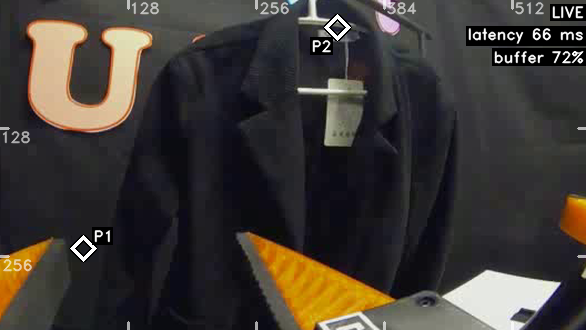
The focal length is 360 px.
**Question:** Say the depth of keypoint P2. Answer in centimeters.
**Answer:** 43.3

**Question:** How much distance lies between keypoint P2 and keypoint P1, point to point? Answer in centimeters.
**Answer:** 88.1

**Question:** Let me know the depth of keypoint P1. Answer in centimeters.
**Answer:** 84.3

